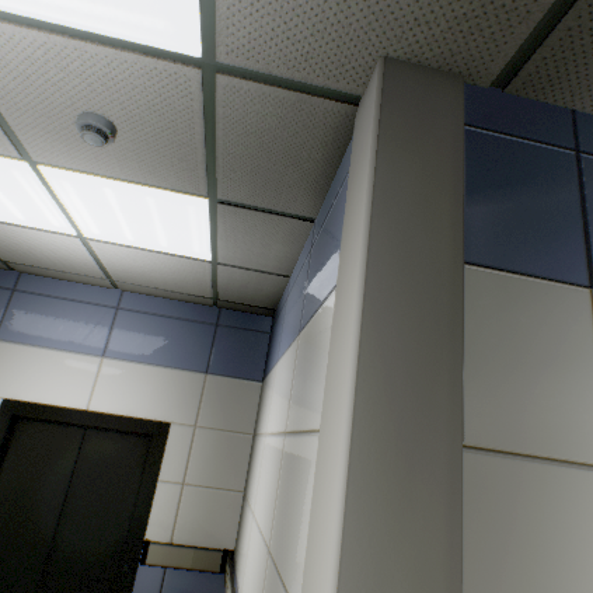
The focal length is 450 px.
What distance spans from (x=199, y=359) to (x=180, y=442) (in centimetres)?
78

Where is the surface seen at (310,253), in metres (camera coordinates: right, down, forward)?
(0.08, -0.26, 2.55)

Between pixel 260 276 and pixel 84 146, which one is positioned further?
pixel 260 276

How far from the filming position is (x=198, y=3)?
1359 mm

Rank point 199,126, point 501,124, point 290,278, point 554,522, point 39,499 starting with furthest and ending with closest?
point 39,499 > point 290,278 > point 199,126 > point 501,124 > point 554,522

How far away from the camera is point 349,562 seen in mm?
1000

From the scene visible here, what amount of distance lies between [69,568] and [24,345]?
1.98 meters

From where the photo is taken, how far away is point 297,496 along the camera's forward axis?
164 cm

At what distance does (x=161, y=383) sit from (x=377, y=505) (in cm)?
370

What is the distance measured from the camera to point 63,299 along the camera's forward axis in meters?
4.50

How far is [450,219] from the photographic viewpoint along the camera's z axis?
1296 mm

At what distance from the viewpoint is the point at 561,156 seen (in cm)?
147

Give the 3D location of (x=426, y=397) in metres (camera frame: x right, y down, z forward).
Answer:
(0.33, 0.25, 1.13)

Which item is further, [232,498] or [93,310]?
[93,310]

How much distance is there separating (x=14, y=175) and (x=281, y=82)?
73.1 inches

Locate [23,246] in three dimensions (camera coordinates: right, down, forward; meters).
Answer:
(-2.27, -0.43, 3.74)

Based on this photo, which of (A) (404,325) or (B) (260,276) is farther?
(B) (260,276)

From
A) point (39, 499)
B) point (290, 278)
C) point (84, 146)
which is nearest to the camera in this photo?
point (84, 146)

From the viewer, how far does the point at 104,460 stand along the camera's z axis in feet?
14.0

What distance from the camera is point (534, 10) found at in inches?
48.2

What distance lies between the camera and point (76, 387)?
4.29 metres

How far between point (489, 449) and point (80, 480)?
409cm

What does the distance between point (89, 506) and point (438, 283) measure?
4.13 metres
